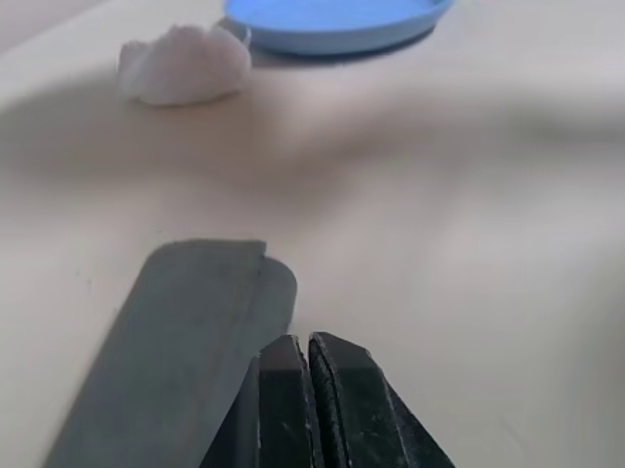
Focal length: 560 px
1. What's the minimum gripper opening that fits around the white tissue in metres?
0.050
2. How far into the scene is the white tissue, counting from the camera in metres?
0.370
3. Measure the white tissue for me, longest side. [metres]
0.090
